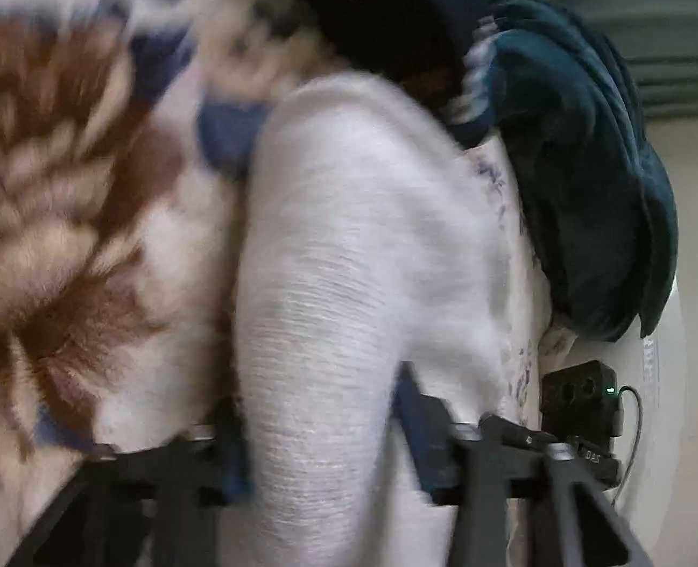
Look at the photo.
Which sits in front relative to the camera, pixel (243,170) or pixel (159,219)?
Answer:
pixel (159,219)
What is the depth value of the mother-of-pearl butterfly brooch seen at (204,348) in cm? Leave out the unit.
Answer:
Not in frame.
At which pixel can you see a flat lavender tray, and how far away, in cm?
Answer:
No flat lavender tray in this image.
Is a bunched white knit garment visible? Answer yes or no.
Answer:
Yes.
